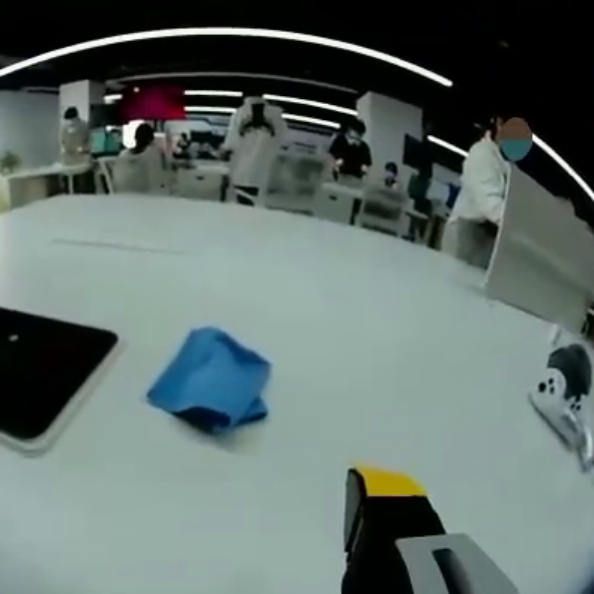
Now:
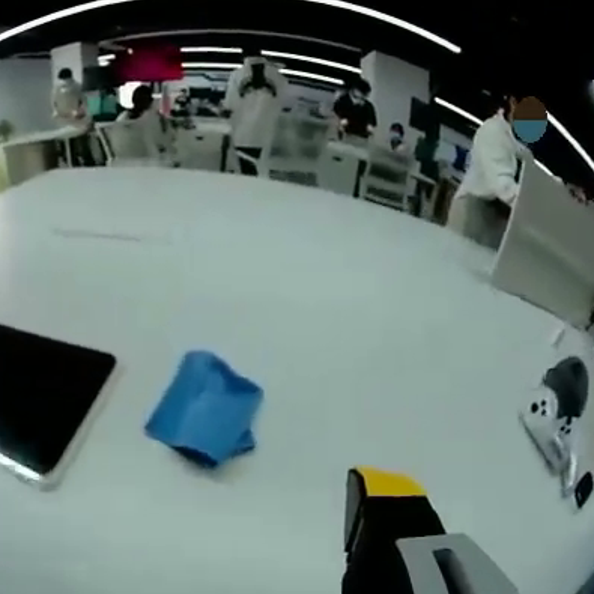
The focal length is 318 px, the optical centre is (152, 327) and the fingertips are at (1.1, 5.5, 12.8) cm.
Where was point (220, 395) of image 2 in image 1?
[227, 365]
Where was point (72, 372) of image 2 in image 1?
[72, 346]
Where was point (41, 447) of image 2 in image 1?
[33, 412]
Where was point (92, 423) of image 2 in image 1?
[91, 390]
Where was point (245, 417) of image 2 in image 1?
[254, 386]
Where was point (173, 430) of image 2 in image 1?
[177, 395]
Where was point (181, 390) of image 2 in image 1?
[185, 360]
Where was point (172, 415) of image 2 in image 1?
[176, 382]
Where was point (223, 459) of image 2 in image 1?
[232, 424]
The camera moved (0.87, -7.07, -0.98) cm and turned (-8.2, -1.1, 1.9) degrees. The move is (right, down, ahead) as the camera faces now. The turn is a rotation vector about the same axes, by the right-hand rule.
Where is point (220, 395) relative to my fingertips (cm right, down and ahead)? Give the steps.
In image 1: (227, 365)
Lens distortion: small
Without the rotation = (227, 365) rotated by (8.2, 1.1, -1.9) degrees = (233, 317)
Parallax in y = 317 − 395 = -78 px
Pixels from centre = 317 − 327 = -10 px
Depth = (focal length × move down − pixels from centre × move ahead) ÷ parallax = (318 × (-7.07) − (-10) × (-0.98)) ÷ (-78) = (-2248.26 − 9.8) ÷ (-78) = -2258.06 ÷ (-78) = 28.9 cm
Right of the camera ≈ 6.3 cm
Down from the camera ≈ 6.4 cm
Offset = (right, down, depth) − fingertips = (6.3, 6.4, 28.9) − (1.1, 5.5, 12.8) = (5.2, 0.9, 16.1) cm
Would the fingertips close on that exact spot? no
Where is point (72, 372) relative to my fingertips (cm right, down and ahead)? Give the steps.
In image 1: (72, 346)
Lens distortion: small
Without the rotation = (72, 346) rotated by (8.2, 1.1, -1.9) degrees = (78, 303)
Parallax in y = 303 − 372 = -69 px
Pixels from centre = 303 − 327 = -24 px
Depth = (focal length × move down − pixels from centre × move ahead) ÷ parallax = (318 × (-7.07) − (-24) × (-0.98)) ÷ (-69) = (-2248.26 − 23.52) ÷ (-69) = -2271.78 ÷ (-69) = 32.9 cm
Right of the camera ≈ -8.5 cm
Down from the camera ≈ 4.8 cm
Offset = (right, down, depth) − fingertips = (-8.5, 4.8, 32.9) − (1.1, 5.5, 12.8) = (-9.6, -0.7, 20.1) cm
Would the fingertips close on that exact spot? no
